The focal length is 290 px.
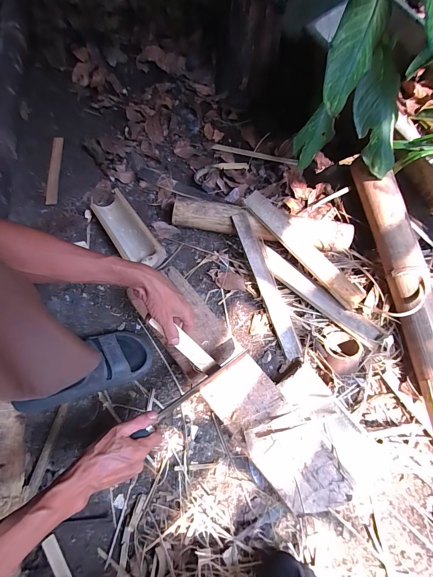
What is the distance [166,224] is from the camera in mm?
749

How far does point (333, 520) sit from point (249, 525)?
0.153 metres

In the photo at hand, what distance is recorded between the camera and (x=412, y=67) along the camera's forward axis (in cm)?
71.9

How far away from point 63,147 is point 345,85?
2.446ft

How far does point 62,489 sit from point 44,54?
54.37 inches

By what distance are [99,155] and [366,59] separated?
687 millimetres

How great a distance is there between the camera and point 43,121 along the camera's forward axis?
2.899 feet

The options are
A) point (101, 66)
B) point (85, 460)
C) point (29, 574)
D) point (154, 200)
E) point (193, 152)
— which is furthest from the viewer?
point (101, 66)

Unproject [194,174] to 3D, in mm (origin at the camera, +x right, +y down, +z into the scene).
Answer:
(-66, -339, 863)

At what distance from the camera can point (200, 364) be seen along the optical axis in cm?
51.9

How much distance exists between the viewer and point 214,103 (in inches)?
39.62

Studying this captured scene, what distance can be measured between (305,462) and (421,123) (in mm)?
824

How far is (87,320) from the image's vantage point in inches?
25.18

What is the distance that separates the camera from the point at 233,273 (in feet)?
2.276

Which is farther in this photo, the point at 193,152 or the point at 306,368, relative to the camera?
the point at 193,152

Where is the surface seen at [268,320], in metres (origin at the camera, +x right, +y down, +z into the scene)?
(0.116, 0.072, 0.654)

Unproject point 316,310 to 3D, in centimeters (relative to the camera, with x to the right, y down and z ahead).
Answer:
(22.4, 5.0, 65.5)

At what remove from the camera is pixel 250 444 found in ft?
1.652

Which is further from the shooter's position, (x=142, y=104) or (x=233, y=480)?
(x=142, y=104)

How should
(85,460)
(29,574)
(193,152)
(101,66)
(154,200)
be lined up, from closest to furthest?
(85,460) → (29,574) → (154,200) → (193,152) → (101,66)

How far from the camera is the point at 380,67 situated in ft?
1.867

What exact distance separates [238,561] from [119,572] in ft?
0.655

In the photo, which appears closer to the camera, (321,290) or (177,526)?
(177,526)
